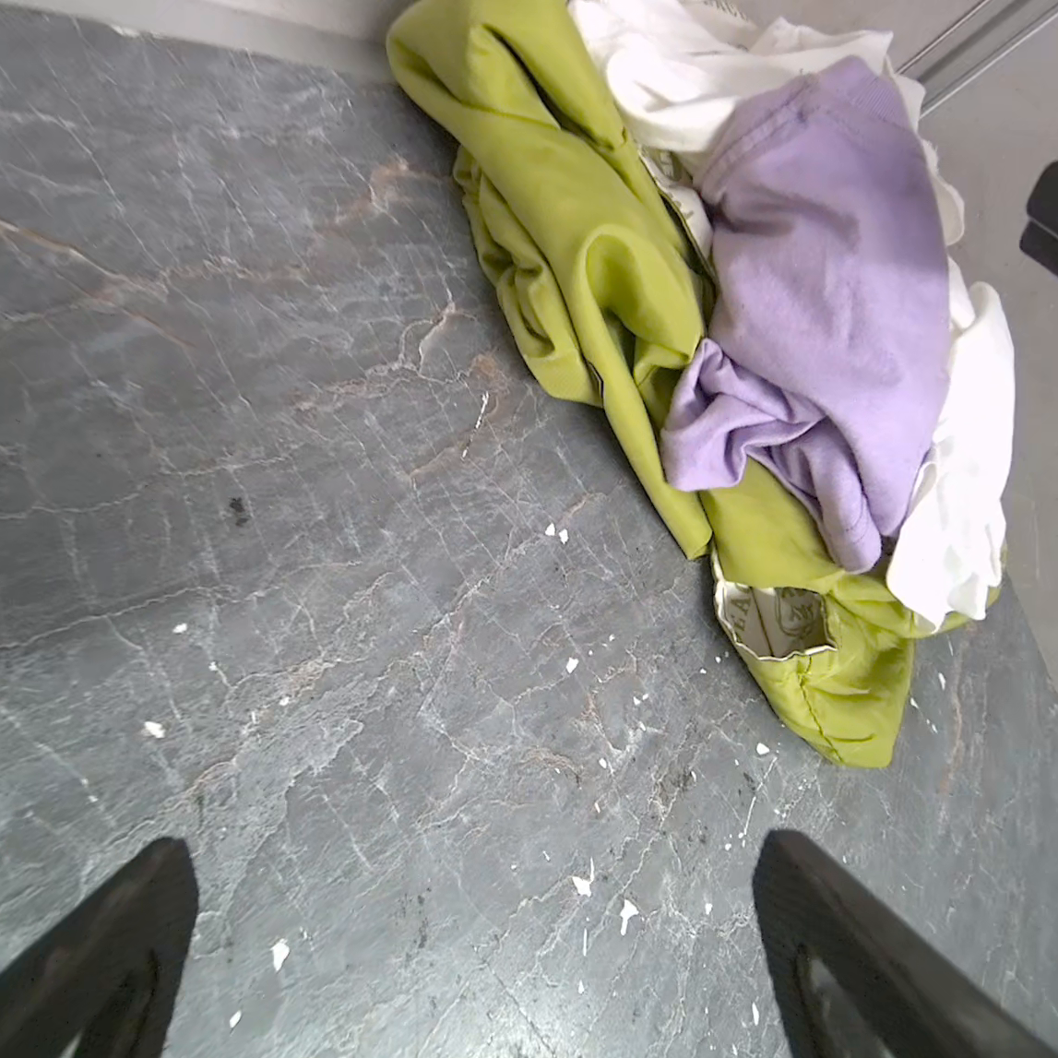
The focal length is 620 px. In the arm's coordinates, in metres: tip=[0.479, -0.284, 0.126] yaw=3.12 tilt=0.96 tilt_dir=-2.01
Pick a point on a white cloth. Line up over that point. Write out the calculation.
White cloth: pixel (945, 566)
Going straight down, the gripper lands at: (282, 843)
Gap right in the picture: about 0.309 m
Gap up in the picture: about 0.113 m
Picture right, in the arm's axes = (cos(yaw), sin(yaw)) = (cos(3.12), sin(3.12)) = (-1.000, 0.022)
Picture up, in the arm's axes = (-sin(yaw), cos(yaw)) = (-0.022, -1.000)
Move = gap right * picture right + gap up * picture up = 0.309 * (-1.000, 0.022) + 0.113 * (-0.022, -1.000) = (-0.311, -0.106) m
New position = tip + move = (0.479, -0.284) + (-0.311, -0.106) = (0.168, -0.390) m
Distance to move = sqrt((-0.311)^2 + (-0.106)^2) = 0.329 m
Lined up to begin with (within 0.02 m)? 0.329 >= 0.02, so no
